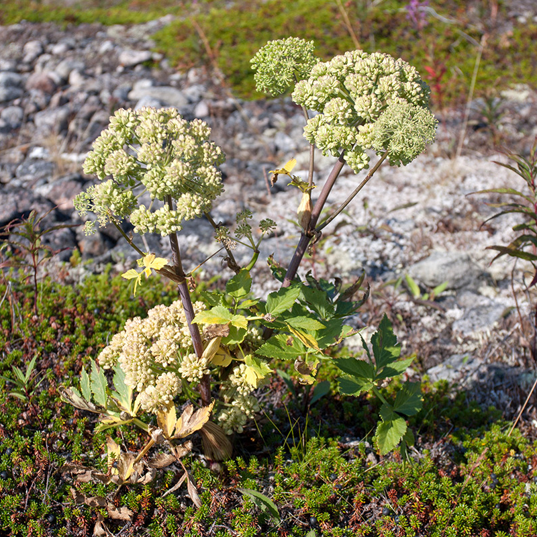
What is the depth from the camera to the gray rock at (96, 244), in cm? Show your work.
Edges: (77, 244), (111, 244)
Physical size across the view ≈ 33.2 cm
Size in pixels = 111 - 77 = 34 px
Focal length ≈ 530 px
Distance = focal length × physical size / size in pixels = 530 × 33.2 / 34 = 517.5 cm
